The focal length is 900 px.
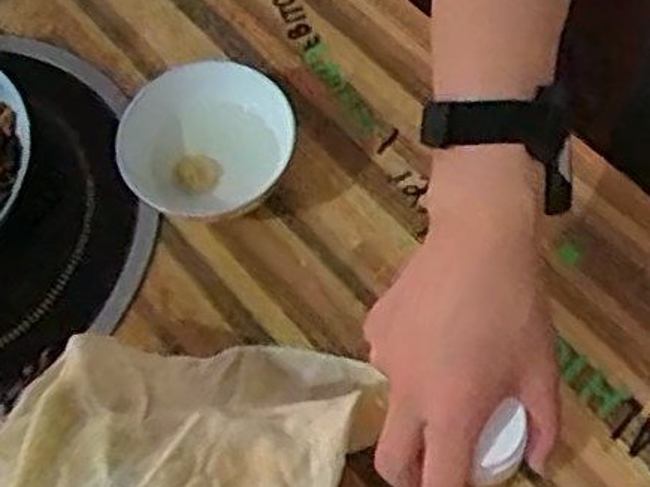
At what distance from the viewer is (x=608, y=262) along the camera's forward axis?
577mm

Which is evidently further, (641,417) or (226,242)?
(226,242)

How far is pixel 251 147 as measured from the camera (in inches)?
23.84

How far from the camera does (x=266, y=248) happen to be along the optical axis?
60.0 cm

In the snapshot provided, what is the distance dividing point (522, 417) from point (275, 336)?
0.610 ft

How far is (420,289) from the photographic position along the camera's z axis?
17.64 inches

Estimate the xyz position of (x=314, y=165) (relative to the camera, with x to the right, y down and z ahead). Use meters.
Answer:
(-0.007, -0.055, 0.620)

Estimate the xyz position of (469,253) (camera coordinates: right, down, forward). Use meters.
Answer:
(0.070, 0.004, 0.434)

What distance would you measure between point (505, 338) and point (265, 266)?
0.21 m

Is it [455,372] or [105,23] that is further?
[105,23]

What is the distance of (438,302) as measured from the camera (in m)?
0.44

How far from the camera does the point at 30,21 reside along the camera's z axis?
0.69 metres

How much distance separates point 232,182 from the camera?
1.993 feet

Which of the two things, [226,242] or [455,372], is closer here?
[455,372]

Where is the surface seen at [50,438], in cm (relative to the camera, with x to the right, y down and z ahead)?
(-13.5, 9.4, 45.3)

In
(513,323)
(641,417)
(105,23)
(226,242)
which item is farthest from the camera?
(105,23)

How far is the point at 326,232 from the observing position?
0.60 meters

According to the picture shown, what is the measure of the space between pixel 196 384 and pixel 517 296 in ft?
0.70

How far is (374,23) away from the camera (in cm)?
66.4

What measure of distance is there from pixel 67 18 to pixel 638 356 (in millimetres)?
485

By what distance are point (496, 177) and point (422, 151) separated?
20.2cm

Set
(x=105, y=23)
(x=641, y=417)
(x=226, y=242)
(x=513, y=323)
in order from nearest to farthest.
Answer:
(x=513, y=323), (x=641, y=417), (x=226, y=242), (x=105, y=23)

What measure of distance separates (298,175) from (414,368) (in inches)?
8.45
